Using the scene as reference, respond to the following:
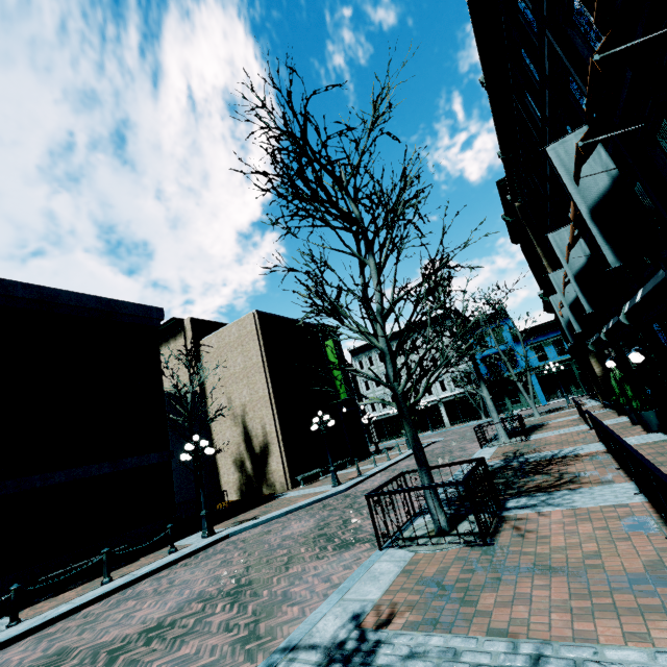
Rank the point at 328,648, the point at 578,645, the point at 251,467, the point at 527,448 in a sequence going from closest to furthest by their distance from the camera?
the point at 578,645, the point at 328,648, the point at 527,448, the point at 251,467

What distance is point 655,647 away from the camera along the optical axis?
111 inches

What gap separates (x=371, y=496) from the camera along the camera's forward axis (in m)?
6.61

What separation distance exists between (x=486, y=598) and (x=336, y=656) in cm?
190

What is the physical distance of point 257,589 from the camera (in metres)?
6.57

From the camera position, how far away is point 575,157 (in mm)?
5676

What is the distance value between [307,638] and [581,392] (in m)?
38.8

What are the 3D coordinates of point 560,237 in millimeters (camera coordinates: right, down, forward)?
(7413, -3153, 10906)

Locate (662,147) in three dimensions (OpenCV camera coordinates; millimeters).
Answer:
(5353, -3029, 5430)

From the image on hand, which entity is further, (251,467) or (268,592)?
(251,467)

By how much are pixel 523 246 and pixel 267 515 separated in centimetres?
2765

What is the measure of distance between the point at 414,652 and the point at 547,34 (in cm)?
1117

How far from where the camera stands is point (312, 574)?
6.57m

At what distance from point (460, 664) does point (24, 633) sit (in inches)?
378

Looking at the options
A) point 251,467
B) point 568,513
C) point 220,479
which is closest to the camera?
point 568,513

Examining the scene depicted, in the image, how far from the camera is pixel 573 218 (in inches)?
295

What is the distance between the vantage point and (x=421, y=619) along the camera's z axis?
13.2 ft

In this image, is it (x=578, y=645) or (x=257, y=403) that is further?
(x=257, y=403)

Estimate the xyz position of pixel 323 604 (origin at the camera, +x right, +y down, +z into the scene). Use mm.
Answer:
(-146, 3997, 4910)

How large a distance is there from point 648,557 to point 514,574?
1.56 meters

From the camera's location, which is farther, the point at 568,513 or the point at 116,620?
the point at 116,620

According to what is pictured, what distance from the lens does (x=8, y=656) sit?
21.5 ft

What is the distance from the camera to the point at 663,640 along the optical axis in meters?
2.84
